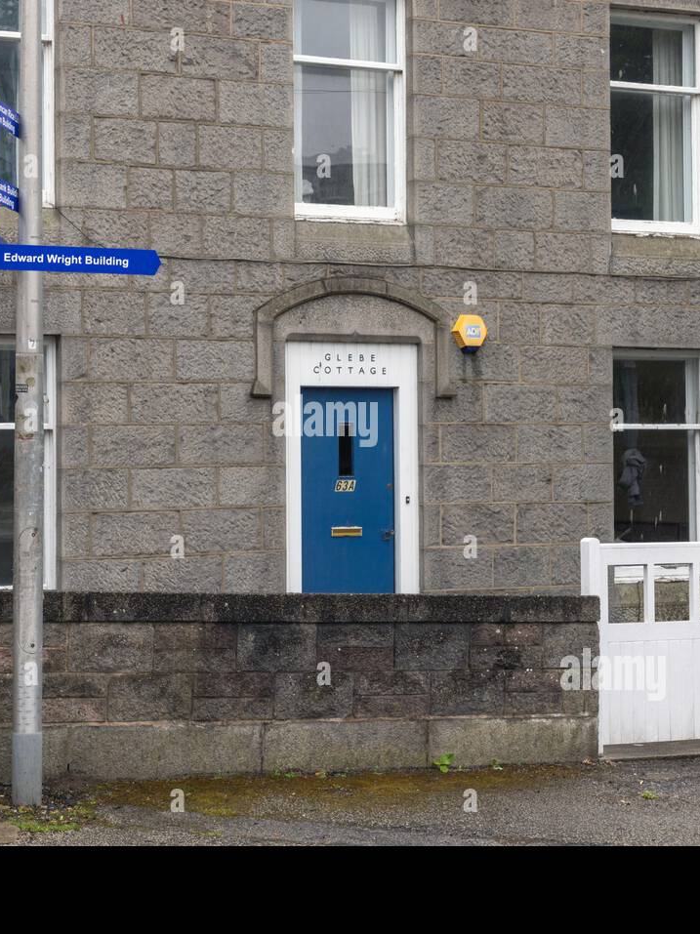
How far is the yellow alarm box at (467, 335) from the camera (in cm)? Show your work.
Endpoints: (469, 313), (469, 353)
Real size ~ 32.9 cm
Size in pixels = 353 - 313 = 40 px
Focal length ~ 1610 px
Distance = focal length * real size / size in pixels = 1610 * 32.9 / 40 = 1324.2 cm
